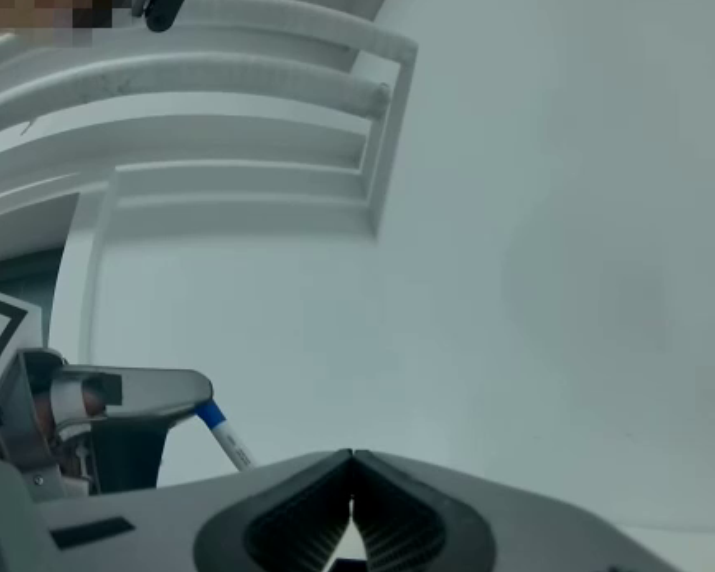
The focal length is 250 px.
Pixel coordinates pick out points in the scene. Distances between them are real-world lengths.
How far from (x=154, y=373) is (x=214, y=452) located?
21.65 inches

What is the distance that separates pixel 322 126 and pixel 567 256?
3.118 feet

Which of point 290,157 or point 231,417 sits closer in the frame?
point 231,417

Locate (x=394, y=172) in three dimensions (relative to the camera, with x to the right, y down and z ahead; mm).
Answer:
(128, -398, 844)

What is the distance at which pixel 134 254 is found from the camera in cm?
59.2

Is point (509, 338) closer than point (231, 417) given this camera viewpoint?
Yes

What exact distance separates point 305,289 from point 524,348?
1.987 feet

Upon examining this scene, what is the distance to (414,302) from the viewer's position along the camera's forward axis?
2.439 ft

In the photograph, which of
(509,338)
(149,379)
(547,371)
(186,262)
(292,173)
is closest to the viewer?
(149,379)

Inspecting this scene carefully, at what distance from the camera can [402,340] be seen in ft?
2.599

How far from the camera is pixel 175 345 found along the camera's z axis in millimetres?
552

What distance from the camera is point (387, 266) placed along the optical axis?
882 millimetres

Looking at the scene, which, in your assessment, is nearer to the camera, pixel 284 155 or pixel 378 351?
pixel 378 351

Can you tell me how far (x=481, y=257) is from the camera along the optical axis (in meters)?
0.521

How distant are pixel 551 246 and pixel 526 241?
5.1 cm

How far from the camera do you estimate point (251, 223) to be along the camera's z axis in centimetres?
78.2

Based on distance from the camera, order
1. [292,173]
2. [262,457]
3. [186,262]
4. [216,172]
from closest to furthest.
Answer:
[262,457], [186,262], [216,172], [292,173]

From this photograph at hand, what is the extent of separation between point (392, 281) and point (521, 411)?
55.7 centimetres

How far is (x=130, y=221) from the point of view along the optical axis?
620 mm

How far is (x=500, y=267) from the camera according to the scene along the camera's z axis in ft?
1.568

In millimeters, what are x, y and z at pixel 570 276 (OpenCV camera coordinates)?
(352, -27, 343)

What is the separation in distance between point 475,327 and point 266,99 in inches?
39.00

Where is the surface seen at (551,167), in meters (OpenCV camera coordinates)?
(0.340, -0.222, 0.368)
